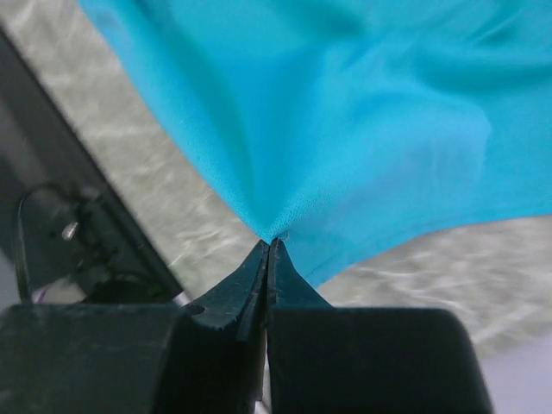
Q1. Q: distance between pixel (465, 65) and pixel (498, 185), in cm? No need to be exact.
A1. 11cm.

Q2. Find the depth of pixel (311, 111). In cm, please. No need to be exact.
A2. 29cm.

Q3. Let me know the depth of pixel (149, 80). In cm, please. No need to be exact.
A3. 27cm.

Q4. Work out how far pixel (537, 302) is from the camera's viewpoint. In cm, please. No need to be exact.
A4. 36cm.

